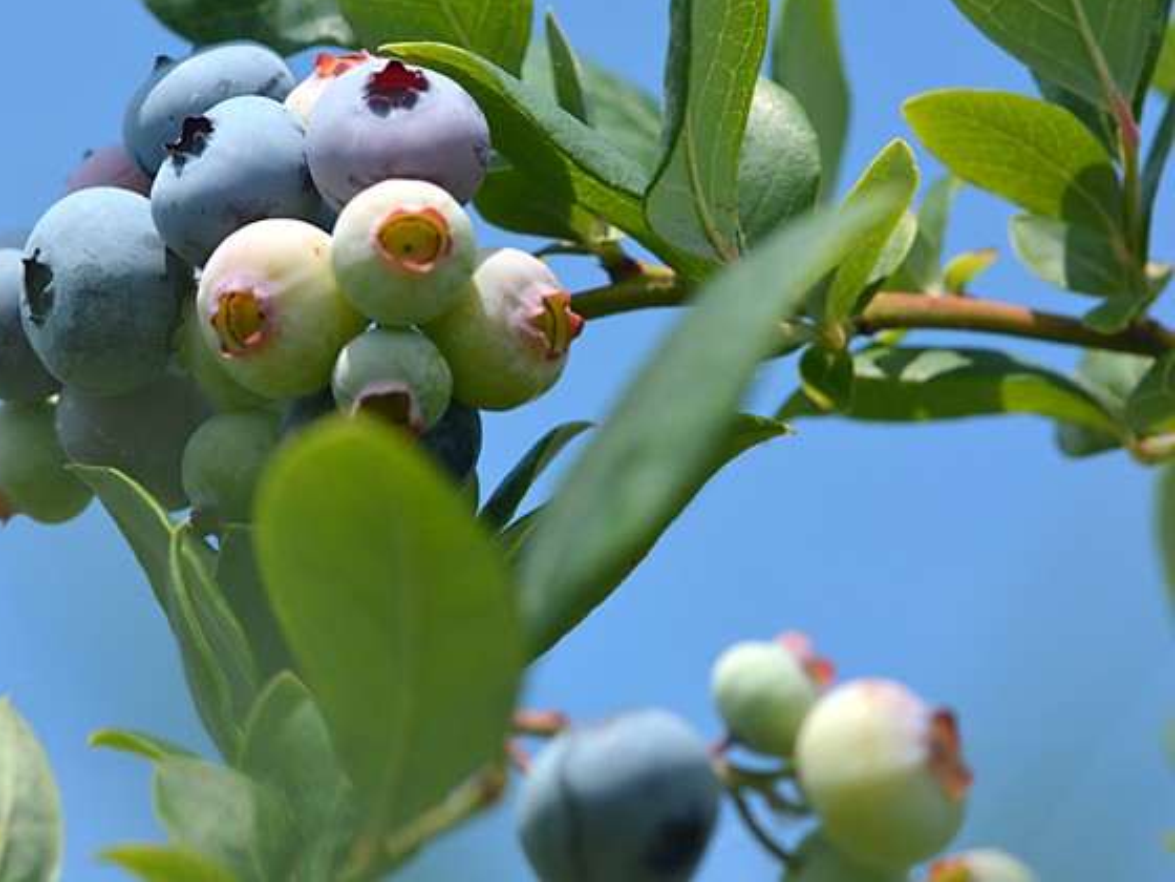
[request] How far should the jaws open to grab the green unripe berry at (882, 773) in centimeters?
[reply] 1.1
[request] Ignore everything else; how wide is the blueberry at (101, 290) in centimeters?
[reply] 1.4
[request] Please identify which of the green unripe berry at (882, 773) and the blueberry cluster at (257, 288) is nearest the camera.
[reply] green unripe berry
